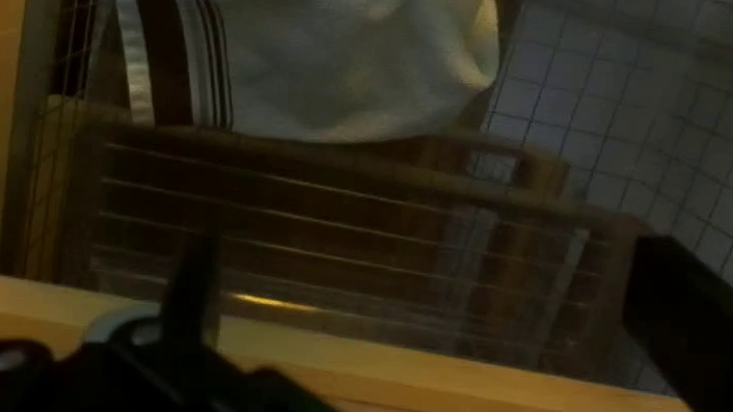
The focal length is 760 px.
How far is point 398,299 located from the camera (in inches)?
29.55

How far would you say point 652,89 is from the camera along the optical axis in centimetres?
69.0

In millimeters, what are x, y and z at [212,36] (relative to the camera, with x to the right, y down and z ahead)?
(-114, -125, 551)

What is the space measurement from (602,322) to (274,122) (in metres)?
0.396

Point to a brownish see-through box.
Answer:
[324,215]

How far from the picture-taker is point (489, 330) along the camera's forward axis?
2.545ft

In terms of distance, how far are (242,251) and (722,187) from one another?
1.325ft

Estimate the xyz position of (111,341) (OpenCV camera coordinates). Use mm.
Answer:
(-38, 20, 111)

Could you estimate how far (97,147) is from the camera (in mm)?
654

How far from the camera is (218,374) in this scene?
0.100 meters

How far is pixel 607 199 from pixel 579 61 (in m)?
0.137

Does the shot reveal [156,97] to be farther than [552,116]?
No

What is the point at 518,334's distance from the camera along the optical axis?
0.781 metres

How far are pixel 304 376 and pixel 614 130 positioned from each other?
0.434 meters

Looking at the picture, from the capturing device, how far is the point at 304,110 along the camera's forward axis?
590mm

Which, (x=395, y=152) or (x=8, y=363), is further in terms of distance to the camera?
(x=395, y=152)

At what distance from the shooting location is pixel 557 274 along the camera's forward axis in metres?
0.760

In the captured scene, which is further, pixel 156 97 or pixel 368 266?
pixel 368 266
